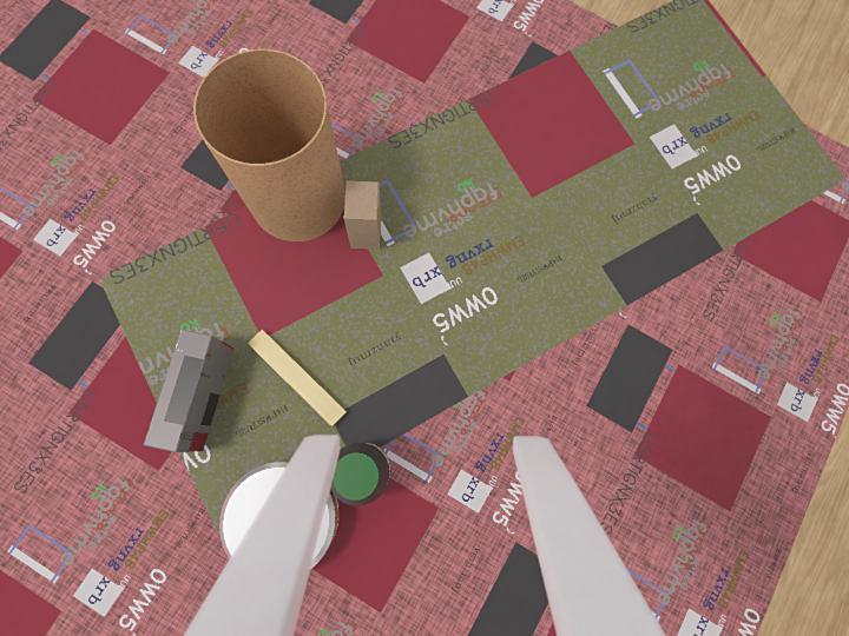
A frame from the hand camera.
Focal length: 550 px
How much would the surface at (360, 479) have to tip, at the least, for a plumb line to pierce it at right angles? 0 deg.
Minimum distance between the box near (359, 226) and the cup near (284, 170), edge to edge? 1.0 centimetres.
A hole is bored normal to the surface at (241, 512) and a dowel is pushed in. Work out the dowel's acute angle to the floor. 90 deg.
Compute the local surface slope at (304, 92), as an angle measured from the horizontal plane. 90 deg.
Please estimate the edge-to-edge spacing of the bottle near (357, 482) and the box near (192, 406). 10.9 centimetres.
